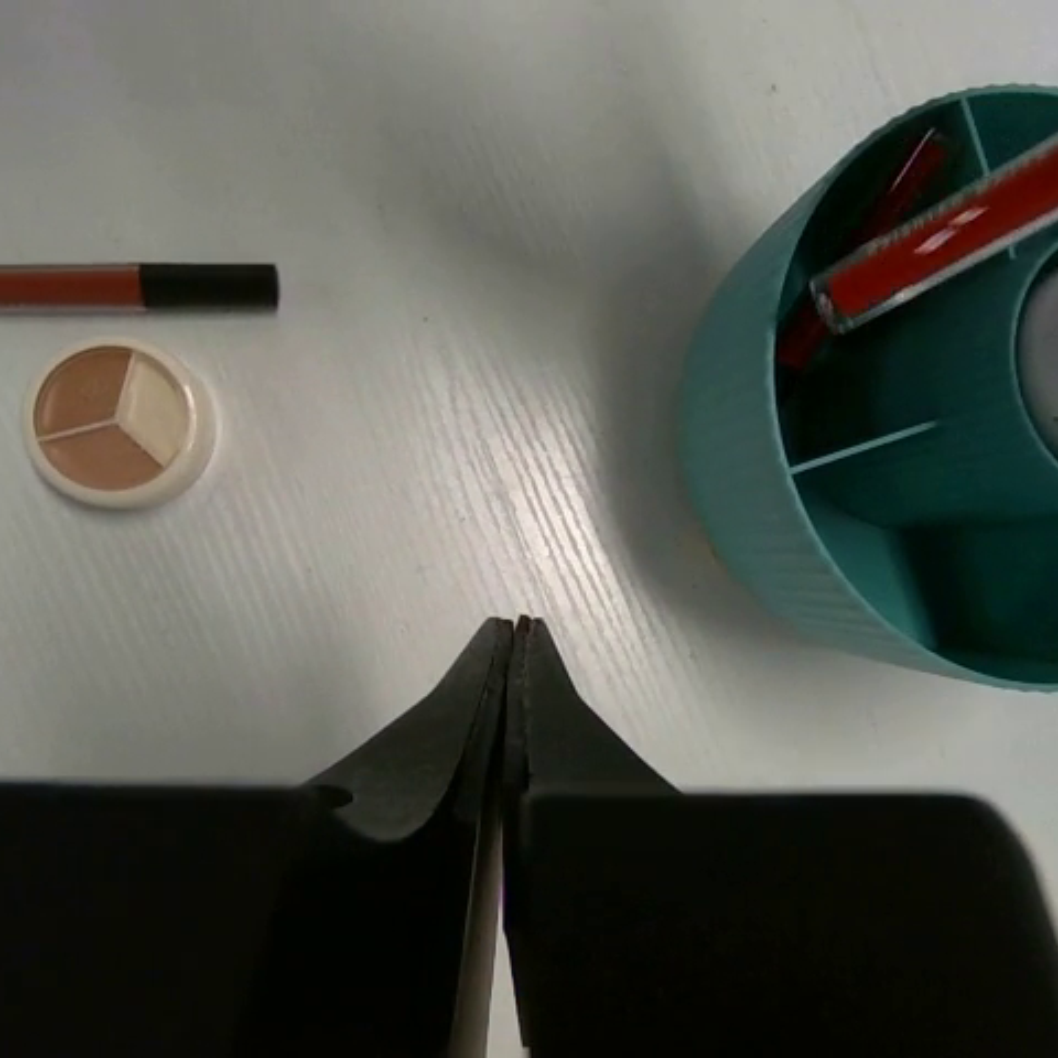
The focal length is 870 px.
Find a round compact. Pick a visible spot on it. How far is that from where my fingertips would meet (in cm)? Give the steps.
Where the fingertips would meet: pixel (515, 638), depth ≈ 14.9 cm
Round compact: pixel (122, 424), depth ≈ 24.3 cm
Forward = object depth − fingertip depth = 24.3 − 14.9 = 9.4 cm
Right of the fingertips ≈ -11.5 cm
Down from the fingertips ≈ -5.0 cm
Straight-line distance = √(forward² + right² + down²) = √(9.4² + (-11.5)² + (-5.0)²) = 15.7 cm
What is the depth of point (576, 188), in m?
0.285
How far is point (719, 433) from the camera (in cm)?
22.6
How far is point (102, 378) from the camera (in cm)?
24.3
